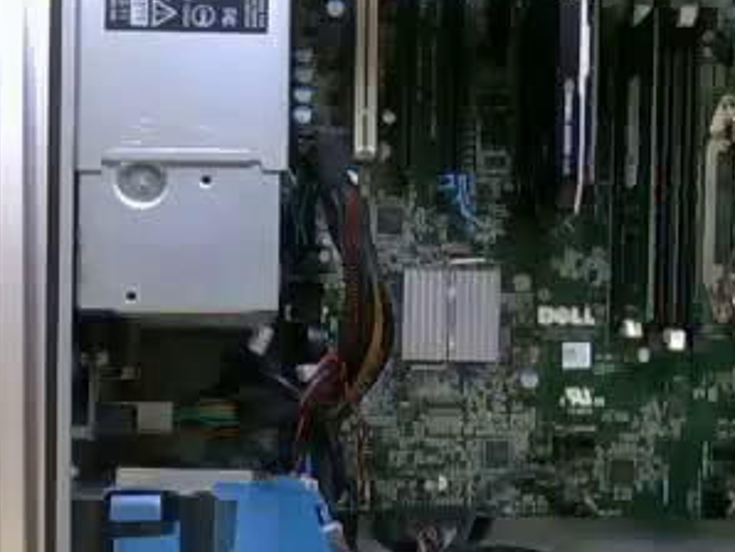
(1) Is distance camera to pixel x=319, y=358 smaller than 20 centimetres?
Solution: No
(2) How far off is pixel x=356, y=163 from whoever took this picture? A rough figure will do. Say it as you would aloud.
Solution: Forty-six centimetres
(3) Depth reading at pixel x=70, y=210? A rough figure will do. Say it as you would aloud.
Solution: Twenty-nine centimetres
(4) Estimate the distance that separates pixel x=319, y=358 and pixel x=60, y=397. A rough figure will do. Say it as you would aloud.
Solution: Fifteen centimetres
(5) If you measured straight from pixel x=277, y=407 to pixel x=356, y=163 with a ruler, what would you get? A rough figure will do. Say it as you would aloud.
Solution: Thirteen centimetres
(6) Which is the far one, pixel x=716, y=89 or pixel x=60, y=397?
Solution: Pixel x=716, y=89
